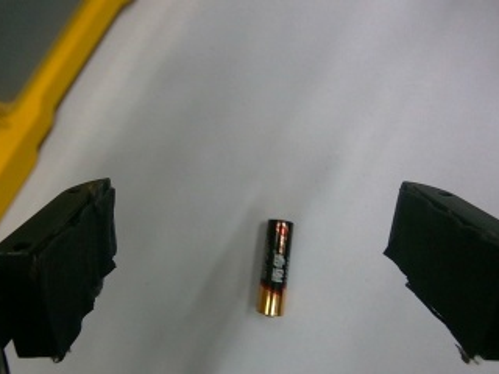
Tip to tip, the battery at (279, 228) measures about 4.9 centimeters.
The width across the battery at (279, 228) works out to 1.4 centimeters.
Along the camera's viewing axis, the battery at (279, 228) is 17.7 centimeters out.
